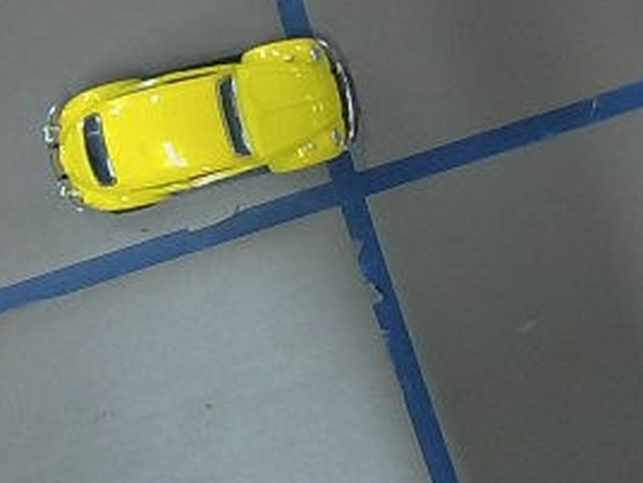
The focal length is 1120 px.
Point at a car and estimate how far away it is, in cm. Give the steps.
Position in the image: (135, 139)
Edges: (52, 162), (352, 89)
Span in the image = √((352 − 52)² + (162 − 89)²) = 309 px
True span ≈ 11.3 cm
Depth = focal length × true span ÷ span in the image = 1120 × 11.3 ÷ 309 = 41.0 cm
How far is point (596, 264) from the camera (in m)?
0.44
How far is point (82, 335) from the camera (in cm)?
43.5
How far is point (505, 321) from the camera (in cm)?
44.2
